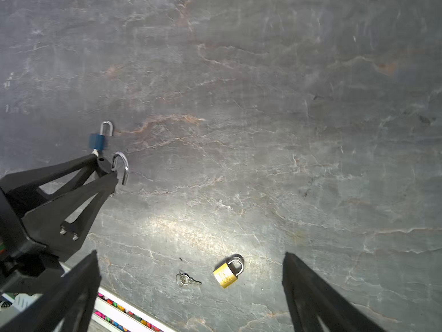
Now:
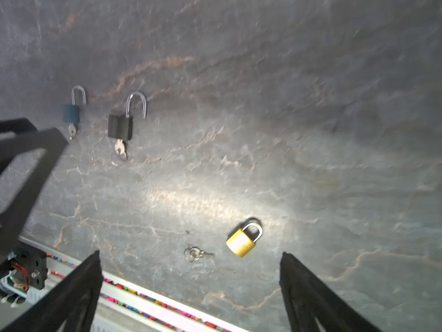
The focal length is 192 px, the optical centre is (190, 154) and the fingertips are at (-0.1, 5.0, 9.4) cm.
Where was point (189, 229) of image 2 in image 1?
[183, 257]
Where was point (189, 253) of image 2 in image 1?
[179, 278]
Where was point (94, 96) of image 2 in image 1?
[120, 132]
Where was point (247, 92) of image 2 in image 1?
[243, 153]
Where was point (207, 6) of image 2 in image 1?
[220, 85]
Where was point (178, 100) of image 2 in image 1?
[189, 149]
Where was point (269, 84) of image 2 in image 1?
[260, 151]
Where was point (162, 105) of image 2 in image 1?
[175, 149]
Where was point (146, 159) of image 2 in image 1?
[155, 190]
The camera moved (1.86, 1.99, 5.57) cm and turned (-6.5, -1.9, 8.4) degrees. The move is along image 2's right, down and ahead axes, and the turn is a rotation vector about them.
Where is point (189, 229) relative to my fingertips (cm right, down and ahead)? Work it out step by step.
In image 1: (183, 257)
Lens distortion: small, but non-square pixels can throw off triangulation
Estimated depth ≈ 24.9 cm
Right of the camera ≈ -0.1 cm
Down from the camera ≈ 9.1 cm
From the fingertips = (right, down, depth) - fingertips = (-0.1, 9.1, 24.9) - (-0.1, 5.0, 9.4) = (0.0, 4.1, 15.5) cm
Would the fingertips close on that exact spot? no
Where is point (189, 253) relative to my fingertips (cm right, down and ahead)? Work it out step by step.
In image 1: (179, 278)
Lens distortion: small
Corrected for the turn = (179, 278) rotated by (6.5, 1.9, -8.4) degrees = (201, 249)
Disparity in x = 201 - 189 = 12 px
Pixels from centre = 201 - 190 = 11 px
Depth = (focal length * move right - pixels from centre * move ahead) / disparity = (192 * 1.86 - 11 * 5.57) / 12 = (357.12 - 61.27) / 12 = 295.85 / 12 = 24.7 cm
Right of the camera ≈ -0.1 cm
Down from the camera ≈ 11.9 cm
From the fingertips = (right, down, depth) - fingertips = (-0.1, 11.9, 24.7) - (-0.1, 5.0, 9.4) = (0.0, 6.9, 15.3) cm
Would the fingertips close on that exact spot? no
